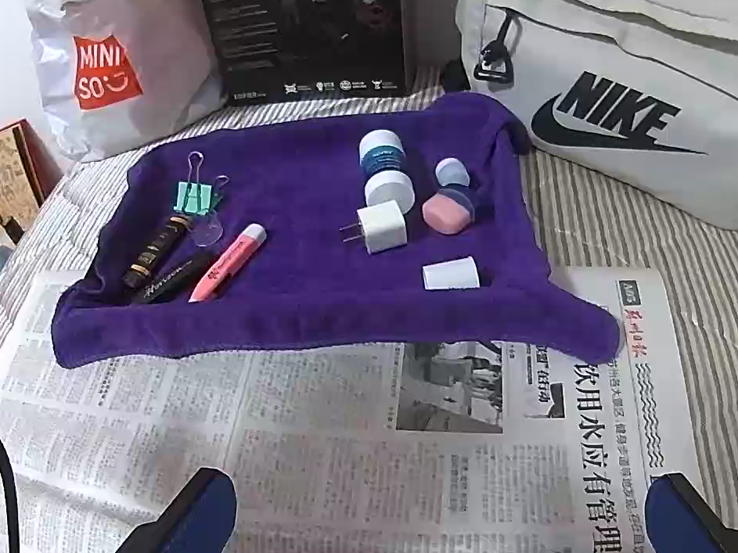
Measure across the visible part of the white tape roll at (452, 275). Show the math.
True size ≈ 3.3 cm
Edges: (423, 282), (478, 271)
Apparent size = √((478 - 423)² + (282 - 271)²) = 56 px
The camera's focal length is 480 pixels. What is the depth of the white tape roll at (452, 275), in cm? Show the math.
Distance from the camera = focal length × true size / apparent size = 480 × 3.3 / 56 = 28.3 cm
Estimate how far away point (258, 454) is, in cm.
25.8
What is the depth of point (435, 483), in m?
0.249
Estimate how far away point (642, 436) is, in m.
0.259
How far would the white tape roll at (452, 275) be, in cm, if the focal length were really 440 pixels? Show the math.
Distance from the camera = focal length × true size / apparent size = 440 × 3.3 / 56 = 25.9 cm
